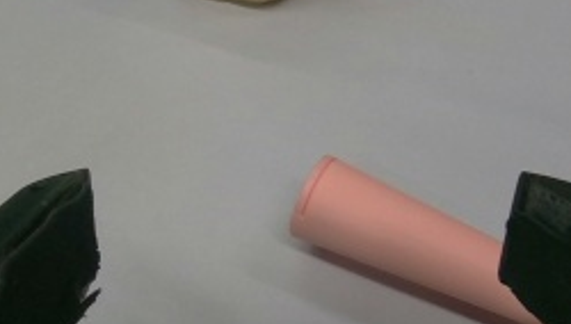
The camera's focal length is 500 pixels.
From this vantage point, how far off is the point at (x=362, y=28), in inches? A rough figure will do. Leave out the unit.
12
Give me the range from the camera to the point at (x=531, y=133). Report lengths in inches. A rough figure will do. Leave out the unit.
9
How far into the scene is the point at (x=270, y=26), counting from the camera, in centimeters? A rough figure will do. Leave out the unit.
30
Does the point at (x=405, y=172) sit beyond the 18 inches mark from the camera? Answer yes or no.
No.
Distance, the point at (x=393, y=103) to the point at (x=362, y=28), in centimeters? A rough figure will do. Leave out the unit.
7
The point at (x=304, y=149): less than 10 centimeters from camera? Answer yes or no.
No.
